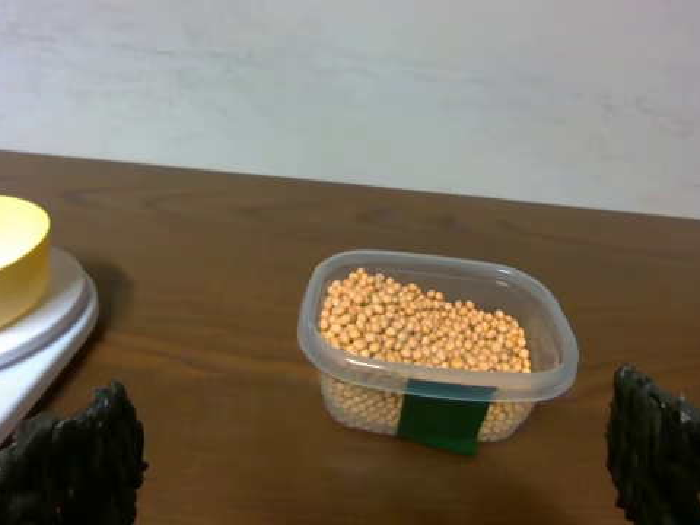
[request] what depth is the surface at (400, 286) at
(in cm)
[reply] Roughly 32.7 cm from the viewpoint.
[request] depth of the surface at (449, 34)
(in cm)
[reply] I'd say 52.5 cm.
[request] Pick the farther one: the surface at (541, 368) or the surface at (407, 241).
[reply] The surface at (407, 241) is the farther one.
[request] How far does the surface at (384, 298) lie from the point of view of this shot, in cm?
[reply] Somewhere near 30.9 cm.
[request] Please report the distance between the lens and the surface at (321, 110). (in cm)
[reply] It's roughly 57.4 cm from the lens.
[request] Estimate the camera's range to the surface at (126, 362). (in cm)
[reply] 32.9 cm, roughly.
